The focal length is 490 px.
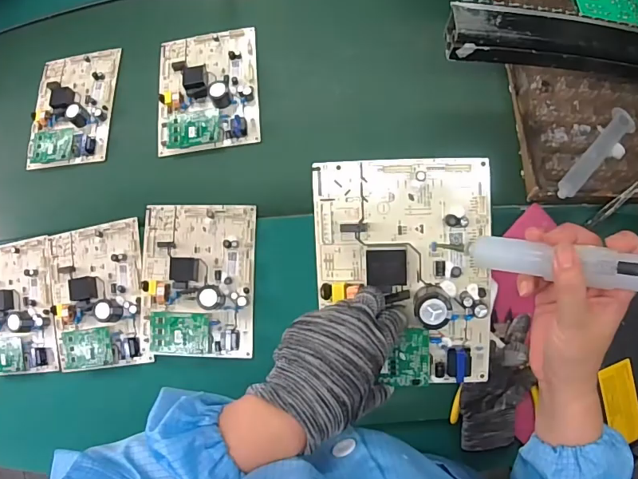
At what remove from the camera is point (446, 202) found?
39.1 cm

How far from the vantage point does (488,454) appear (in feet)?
1.80

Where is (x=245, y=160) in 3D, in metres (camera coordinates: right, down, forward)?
(-0.099, -0.107, 0.652)

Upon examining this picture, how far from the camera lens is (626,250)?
0.985ft

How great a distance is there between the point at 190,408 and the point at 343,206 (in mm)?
201

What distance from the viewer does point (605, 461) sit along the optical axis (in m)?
0.29

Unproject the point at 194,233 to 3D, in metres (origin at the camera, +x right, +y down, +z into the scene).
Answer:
(-0.158, -0.009, 0.612)

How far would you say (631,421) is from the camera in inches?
19.36

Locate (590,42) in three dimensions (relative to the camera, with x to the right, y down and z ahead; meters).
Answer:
(0.316, -0.238, 0.480)

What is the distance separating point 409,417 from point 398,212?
283mm

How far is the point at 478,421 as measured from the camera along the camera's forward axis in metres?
0.54

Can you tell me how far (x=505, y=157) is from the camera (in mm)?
632

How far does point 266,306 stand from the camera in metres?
0.60

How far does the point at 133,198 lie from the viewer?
0.63 metres

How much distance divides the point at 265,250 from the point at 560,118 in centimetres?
44.3
